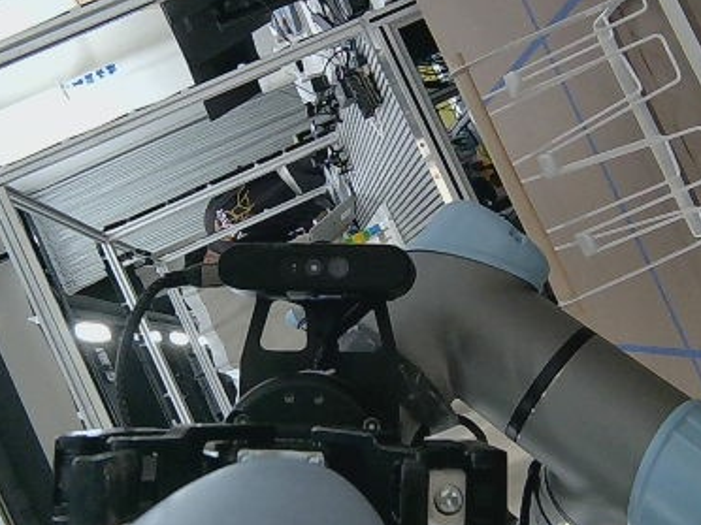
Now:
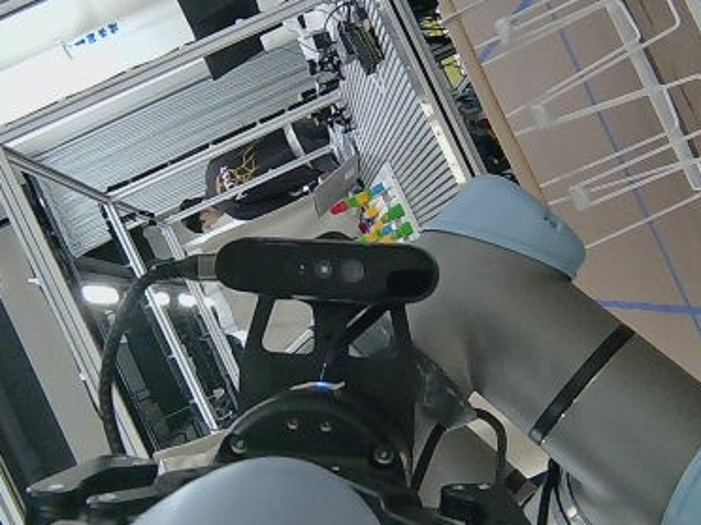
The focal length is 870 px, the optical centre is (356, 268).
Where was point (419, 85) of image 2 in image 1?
[417, 128]
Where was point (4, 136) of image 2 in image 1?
[7, 176]
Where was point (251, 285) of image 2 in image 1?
moved
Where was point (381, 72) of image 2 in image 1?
[379, 116]
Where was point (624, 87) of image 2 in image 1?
[626, 138]
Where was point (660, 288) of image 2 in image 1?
[661, 332]
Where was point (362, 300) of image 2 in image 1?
moved
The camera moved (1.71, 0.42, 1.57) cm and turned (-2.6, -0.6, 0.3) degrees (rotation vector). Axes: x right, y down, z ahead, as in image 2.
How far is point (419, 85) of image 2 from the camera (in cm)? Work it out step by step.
Match in image 1: (417, 128)
Lens distortion: small
Without the rotation = (417, 128) rotated by (2.6, 0.6, -0.3) degrees = (426, 87)
Parallax in x = 426 - 419 = 7 px, too small to triangulate
Estimated depth ≈ 196.3 cm
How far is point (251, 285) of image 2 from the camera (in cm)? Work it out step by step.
Match in image 1: it moved, so can't triangulate
Estimated depth ≈ 33.8 cm
